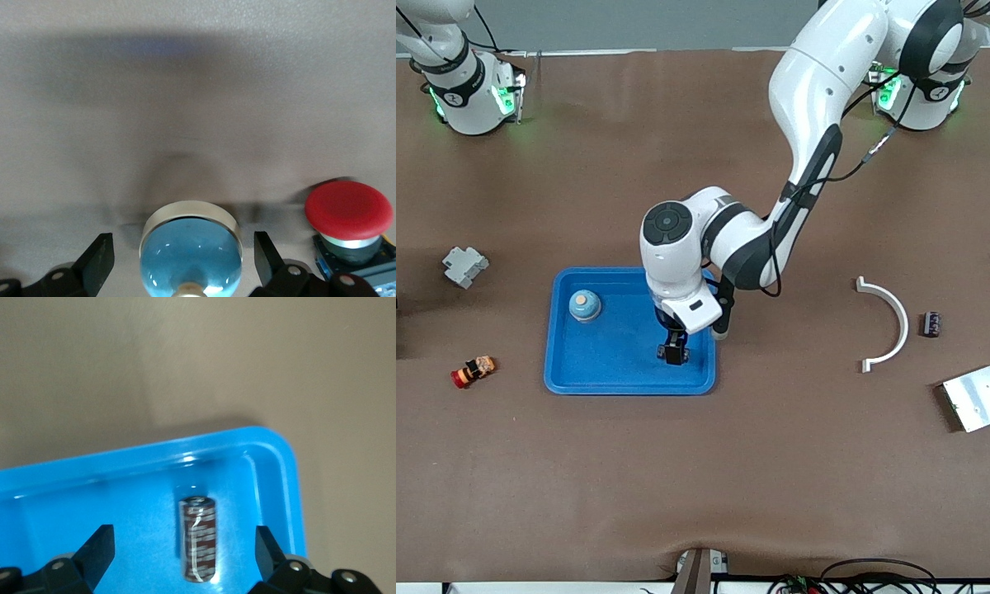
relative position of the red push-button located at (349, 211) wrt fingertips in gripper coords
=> Reaching the red push-button located at (349, 211) means the fingers travel 8.3 centimeters to the right, 3.5 centimeters up and 4.6 centimeters back.
